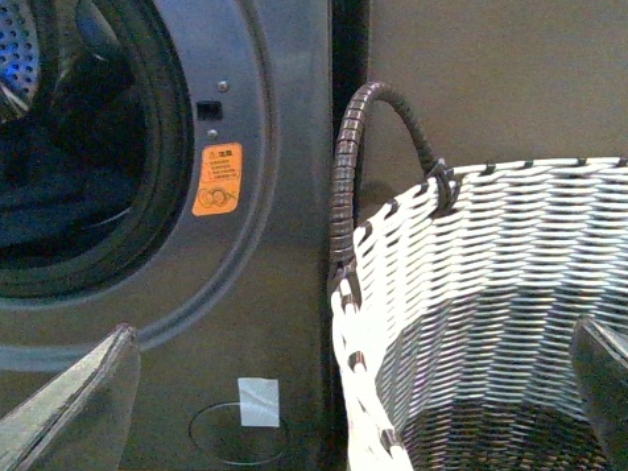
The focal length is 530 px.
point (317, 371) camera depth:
51.3 cm.
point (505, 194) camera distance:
40.8 cm.
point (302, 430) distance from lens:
56.8 cm.
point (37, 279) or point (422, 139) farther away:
Point (37, 279).
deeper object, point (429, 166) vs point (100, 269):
Point (100, 269).
